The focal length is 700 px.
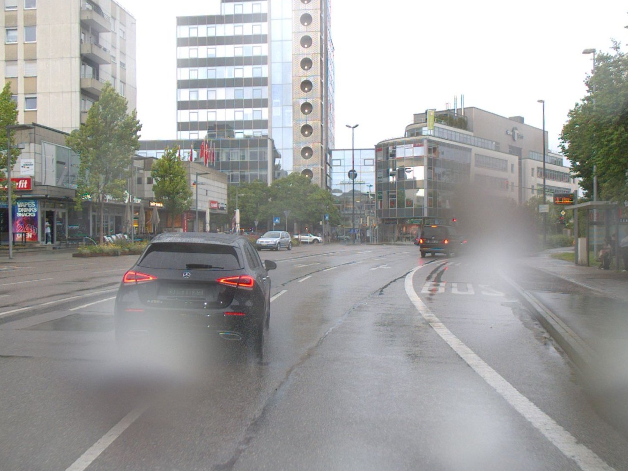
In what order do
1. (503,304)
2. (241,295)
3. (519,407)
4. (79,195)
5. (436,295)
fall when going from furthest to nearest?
(79,195), (436,295), (503,304), (241,295), (519,407)

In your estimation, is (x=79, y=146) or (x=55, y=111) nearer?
(x=79, y=146)

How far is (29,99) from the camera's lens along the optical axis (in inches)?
2525

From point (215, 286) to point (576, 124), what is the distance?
51.0ft

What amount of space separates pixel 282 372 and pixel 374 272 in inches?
782

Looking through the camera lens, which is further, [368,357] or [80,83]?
[80,83]

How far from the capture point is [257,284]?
25.3 feet

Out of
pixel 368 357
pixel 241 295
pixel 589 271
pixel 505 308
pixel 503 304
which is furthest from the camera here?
pixel 589 271

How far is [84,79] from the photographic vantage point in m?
63.4

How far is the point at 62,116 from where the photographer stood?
63.4 metres

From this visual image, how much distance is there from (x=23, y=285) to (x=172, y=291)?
1185 cm

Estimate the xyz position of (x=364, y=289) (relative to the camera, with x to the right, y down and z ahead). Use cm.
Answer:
(135, 139, 1891)

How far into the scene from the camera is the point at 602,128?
1988 centimetres

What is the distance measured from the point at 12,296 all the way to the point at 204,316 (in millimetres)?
9160

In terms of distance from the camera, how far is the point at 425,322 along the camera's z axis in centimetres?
1241

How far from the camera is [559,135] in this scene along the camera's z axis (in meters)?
20.9

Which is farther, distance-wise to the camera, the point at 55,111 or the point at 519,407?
the point at 55,111

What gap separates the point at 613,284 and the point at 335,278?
8.57 m

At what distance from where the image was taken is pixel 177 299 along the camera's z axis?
7.44 meters

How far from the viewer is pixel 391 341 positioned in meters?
9.95

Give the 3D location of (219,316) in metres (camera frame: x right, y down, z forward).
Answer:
(-0.99, 0.81, 7.37)

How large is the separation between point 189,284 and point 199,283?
0.11 metres

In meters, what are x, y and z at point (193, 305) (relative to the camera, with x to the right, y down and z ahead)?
(-1.28, 0.71, 7.42)
